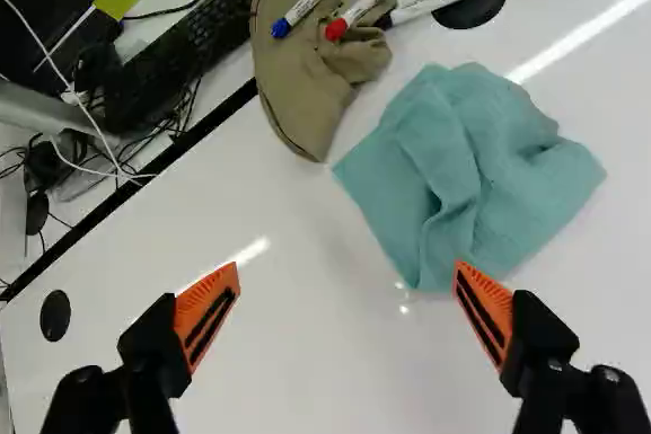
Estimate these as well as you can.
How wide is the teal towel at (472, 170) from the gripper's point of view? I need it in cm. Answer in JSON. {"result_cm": 21.4}
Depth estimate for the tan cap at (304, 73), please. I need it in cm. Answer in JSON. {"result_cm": 37.1}
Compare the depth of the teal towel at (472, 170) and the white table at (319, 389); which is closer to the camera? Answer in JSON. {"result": "teal towel"}
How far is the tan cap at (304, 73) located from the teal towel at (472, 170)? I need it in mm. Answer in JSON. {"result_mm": 256}
